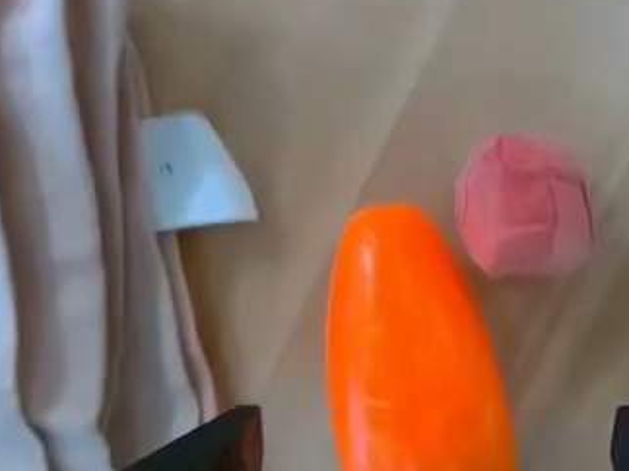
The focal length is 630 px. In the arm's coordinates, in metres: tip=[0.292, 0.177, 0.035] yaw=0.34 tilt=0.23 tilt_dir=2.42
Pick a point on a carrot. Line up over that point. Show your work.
Carrot: at (414, 382)
Going straight down, the gripper lands at: (455, 418)
Error right in the image ≈ -0.008 m
Error up in the image ≈ 0.006 m
Image right, in the arm's axes = (cos(yaw), sin(yaw)) = (cos(0.34), sin(0.34)) = (0.943, 0.333)
Image up, in the arm's axes = (-sin(yaw), cos(yaw)) = (-0.333, 0.943)
Move = error right * image right + error up * image up = -0.008 * (0.943, 0.333) + 0.006 * (-0.333, 0.943) = (-0.010, 0.003) m
Target = tip + move = (0.292, 0.177) + (-0.010, 0.003) = (0.282, 0.180) m
Distance to move = sqrt((-0.010)^2 + 0.003^2) = 0.010 m
Lined up to begin with (within 0.02 m)? 0.010 < 0.02, so yes
